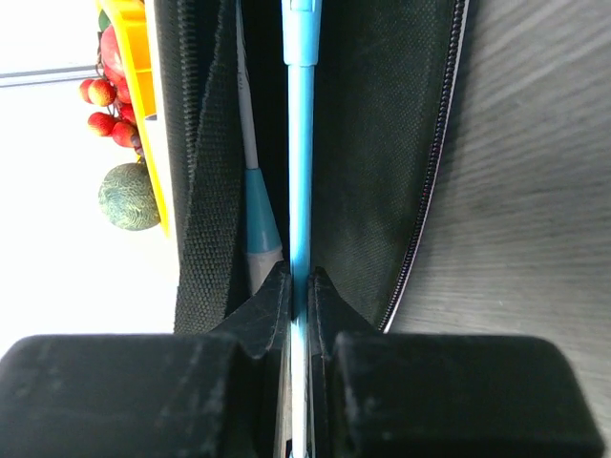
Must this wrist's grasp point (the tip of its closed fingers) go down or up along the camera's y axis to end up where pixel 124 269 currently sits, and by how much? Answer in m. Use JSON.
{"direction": "down", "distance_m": 0.070}

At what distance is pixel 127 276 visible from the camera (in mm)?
801

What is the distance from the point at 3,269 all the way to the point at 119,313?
228 millimetres

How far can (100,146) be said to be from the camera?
0.81 meters

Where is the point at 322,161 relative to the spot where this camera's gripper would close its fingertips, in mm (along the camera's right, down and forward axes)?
(10, -49, 22)

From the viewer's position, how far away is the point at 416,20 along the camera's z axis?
0.12 metres

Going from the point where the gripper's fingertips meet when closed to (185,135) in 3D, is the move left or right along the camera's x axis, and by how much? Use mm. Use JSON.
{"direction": "left", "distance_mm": 37}

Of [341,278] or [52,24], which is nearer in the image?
[341,278]

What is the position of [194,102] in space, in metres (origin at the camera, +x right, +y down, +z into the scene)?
(-0.036, -0.041, 0.120)

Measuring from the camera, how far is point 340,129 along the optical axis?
0.16 meters

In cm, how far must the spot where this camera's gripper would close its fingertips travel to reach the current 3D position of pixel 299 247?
3.3

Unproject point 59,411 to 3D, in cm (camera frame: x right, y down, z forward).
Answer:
(-2.0, 1.5, 3.0)

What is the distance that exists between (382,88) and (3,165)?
86.7 cm

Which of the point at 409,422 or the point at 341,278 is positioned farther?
the point at 341,278

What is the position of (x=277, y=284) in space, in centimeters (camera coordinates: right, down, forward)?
(-0.9, 1.8, 11.7)

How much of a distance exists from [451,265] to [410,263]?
20 millimetres

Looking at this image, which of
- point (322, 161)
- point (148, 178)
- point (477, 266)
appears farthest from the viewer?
point (148, 178)

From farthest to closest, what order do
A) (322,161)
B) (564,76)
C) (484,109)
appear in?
(322,161) > (484,109) > (564,76)

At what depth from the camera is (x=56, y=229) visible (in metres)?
0.76

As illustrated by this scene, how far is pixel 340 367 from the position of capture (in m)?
0.04

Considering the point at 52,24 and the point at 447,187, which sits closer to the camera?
the point at 447,187

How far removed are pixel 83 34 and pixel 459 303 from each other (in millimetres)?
839

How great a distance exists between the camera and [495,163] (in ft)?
0.40

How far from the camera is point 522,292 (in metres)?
0.12

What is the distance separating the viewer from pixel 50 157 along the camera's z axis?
0.77 meters

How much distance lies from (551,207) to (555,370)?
0.304ft

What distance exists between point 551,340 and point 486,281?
0.03 metres
